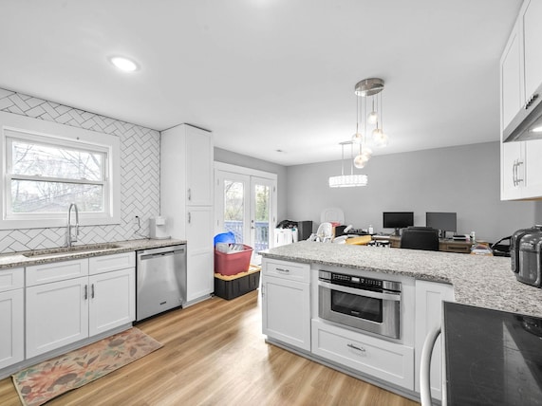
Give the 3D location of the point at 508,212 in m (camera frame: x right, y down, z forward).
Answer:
(4.06, 0.15, 4.09)

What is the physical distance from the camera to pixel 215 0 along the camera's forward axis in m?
1.35

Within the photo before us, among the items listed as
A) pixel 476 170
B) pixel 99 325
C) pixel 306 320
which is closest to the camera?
pixel 306 320

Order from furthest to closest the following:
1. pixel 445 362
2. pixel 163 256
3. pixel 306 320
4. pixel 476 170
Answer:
pixel 476 170, pixel 163 256, pixel 306 320, pixel 445 362

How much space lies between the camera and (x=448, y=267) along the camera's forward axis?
1699 mm

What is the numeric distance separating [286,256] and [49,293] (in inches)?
81.3

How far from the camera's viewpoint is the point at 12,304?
2038 millimetres

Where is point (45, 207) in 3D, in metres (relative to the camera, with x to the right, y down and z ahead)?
(-2.36, 0.05, 2.71)

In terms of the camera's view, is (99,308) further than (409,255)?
Yes

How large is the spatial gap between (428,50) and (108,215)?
3599mm

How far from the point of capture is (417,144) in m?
4.39

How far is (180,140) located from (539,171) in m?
3.39

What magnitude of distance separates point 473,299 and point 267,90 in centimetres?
220

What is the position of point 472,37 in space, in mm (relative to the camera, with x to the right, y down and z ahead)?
(1316, -1080, 1576)

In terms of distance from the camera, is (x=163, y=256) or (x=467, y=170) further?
(x=467, y=170)

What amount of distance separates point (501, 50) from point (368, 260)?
5.77 ft

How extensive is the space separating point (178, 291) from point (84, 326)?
100 centimetres

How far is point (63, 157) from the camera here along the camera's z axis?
286cm

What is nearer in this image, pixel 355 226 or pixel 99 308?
pixel 99 308

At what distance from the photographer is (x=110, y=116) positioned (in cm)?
308

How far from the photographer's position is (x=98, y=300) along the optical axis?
253 centimetres

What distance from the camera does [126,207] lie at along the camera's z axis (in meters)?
3.27

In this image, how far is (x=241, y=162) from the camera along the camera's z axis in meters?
5.16
